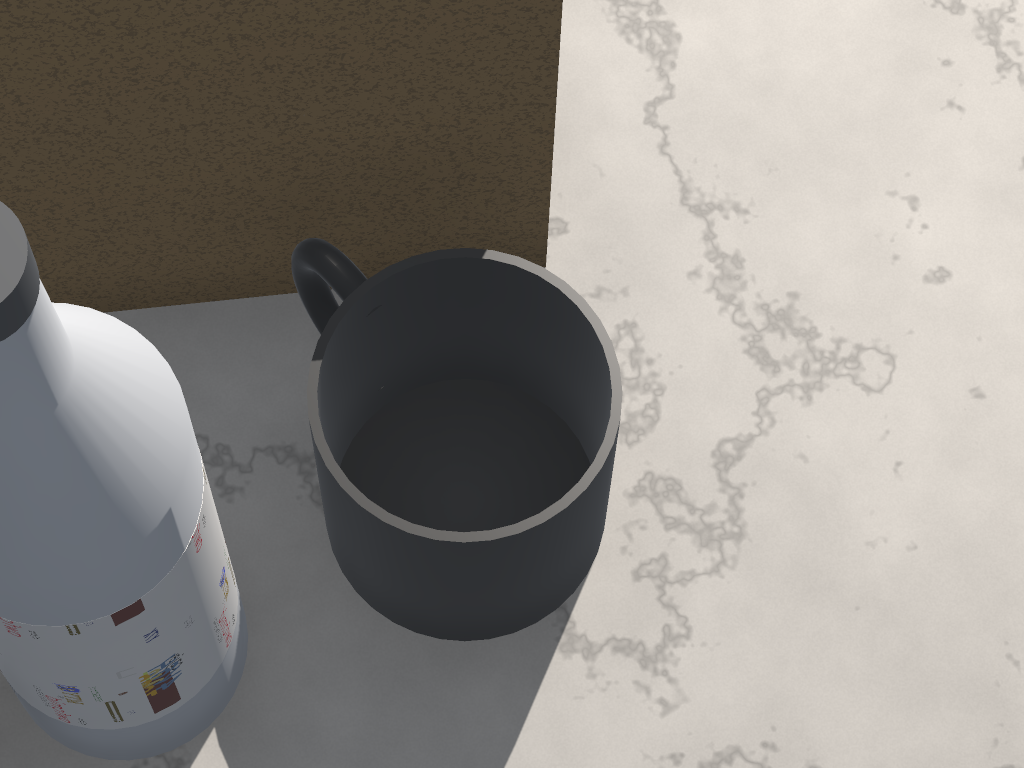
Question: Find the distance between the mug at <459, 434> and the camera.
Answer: It's roughly 86.6 cm from the lens.

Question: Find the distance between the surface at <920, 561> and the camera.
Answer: It's roughly 85.7 cm from the lens.

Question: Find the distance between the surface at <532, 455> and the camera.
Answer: It's roughly 86.4 cm from the lens.

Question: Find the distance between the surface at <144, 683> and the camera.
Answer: It's roughly 75.7 cm from the lens.

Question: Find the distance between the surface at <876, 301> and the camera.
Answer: It's roughly 89.0 cm from the lens.

